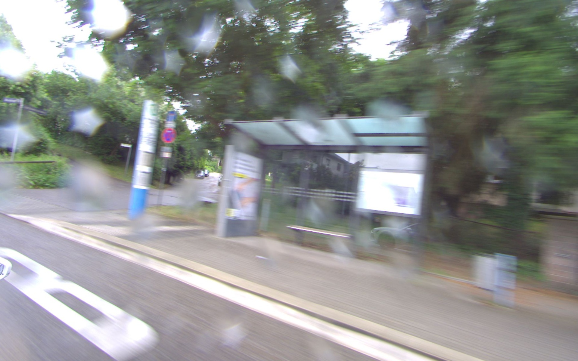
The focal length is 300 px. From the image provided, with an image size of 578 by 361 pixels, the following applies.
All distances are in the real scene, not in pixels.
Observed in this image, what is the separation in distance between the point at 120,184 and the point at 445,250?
61.0ft

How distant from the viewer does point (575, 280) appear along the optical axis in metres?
6.70

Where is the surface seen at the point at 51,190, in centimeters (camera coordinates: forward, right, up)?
(1260, -1012, -7)

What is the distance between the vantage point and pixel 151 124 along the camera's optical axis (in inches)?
341

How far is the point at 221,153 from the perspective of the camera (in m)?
9.75

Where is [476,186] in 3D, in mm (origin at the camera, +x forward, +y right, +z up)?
(10310, 6446, 62)

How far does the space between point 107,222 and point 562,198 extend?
1375 cm

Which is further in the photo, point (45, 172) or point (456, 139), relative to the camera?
point (45, 172)

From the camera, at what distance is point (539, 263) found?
726 cm

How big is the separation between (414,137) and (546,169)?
2206 millimetres

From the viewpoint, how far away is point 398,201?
6860mm

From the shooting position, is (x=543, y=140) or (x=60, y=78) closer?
(x=543, y=140)

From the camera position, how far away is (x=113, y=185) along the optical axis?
17671 millimetres

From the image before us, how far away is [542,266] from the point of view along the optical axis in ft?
23.6

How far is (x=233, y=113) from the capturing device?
8606mm

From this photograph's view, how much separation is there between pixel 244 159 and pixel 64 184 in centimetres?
1077

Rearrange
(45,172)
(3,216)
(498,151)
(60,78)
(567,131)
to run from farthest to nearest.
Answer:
(60,78), (45,172), (498,151), (3,216), (567,131)

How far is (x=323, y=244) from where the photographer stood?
27.7 feet

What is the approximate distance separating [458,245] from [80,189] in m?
16.2

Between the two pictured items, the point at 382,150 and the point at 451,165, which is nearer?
the point at 382,150

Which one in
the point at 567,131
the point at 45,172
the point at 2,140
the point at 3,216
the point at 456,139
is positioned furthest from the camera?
the point at 2,140

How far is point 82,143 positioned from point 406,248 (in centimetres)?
2992

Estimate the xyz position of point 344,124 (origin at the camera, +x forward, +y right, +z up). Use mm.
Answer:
(6153, 1131, 1285)
